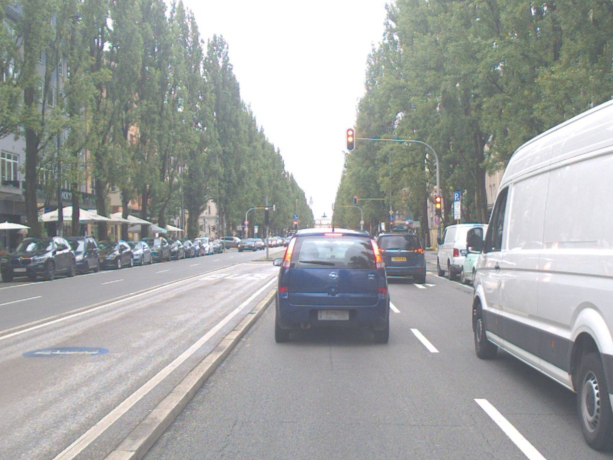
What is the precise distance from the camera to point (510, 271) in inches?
342

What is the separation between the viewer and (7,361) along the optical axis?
919 cm

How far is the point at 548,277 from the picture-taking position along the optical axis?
715 centimetres

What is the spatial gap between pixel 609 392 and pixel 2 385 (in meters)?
5.38

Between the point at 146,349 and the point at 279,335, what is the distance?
230cm

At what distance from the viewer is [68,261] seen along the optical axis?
33993 millimetres

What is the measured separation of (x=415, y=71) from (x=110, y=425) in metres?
65.1

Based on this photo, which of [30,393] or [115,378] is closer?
[30,393]

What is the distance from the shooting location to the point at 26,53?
138 feet

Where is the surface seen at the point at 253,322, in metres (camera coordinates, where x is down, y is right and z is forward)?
(1.49, -0.88, 13.68)

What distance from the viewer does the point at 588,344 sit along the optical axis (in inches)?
250

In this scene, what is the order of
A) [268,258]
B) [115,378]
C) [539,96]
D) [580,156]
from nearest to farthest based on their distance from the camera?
[580,156]
[115,378]
[539,96]
[268,258]

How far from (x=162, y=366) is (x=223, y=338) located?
260 centimetres

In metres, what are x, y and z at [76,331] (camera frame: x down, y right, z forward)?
(1.43, -3.40, 12.15)

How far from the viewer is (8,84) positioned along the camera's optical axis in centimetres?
4039

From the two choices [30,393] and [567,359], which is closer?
[567,359]

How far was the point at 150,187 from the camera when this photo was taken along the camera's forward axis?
75.0 meters

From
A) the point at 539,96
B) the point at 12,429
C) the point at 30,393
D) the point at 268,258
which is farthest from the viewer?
the point at 268,258

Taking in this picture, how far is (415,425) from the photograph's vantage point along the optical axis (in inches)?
259

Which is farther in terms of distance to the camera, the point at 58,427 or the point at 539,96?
the point at 539,96

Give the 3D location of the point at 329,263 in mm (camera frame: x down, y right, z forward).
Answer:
(449, 320, 11280)

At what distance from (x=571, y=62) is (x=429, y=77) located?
2723 cm

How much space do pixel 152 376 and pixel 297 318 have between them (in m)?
3.50
